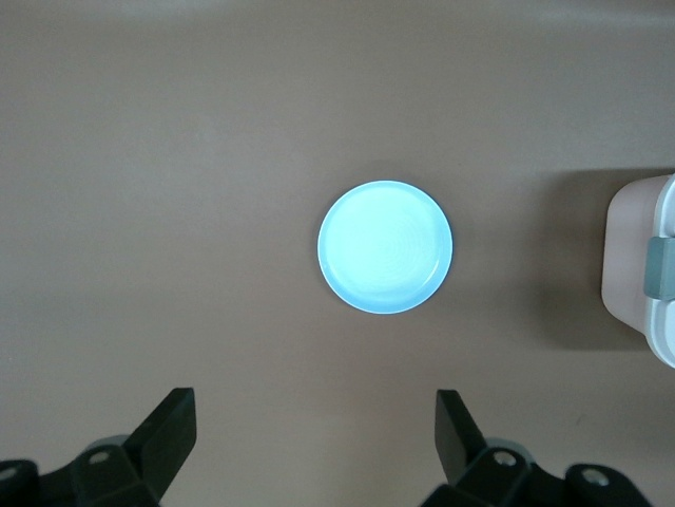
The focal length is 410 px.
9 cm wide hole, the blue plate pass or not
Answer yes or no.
No
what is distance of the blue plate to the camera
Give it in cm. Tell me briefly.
The blue plate has a depth from the camera of 57.7 cm.
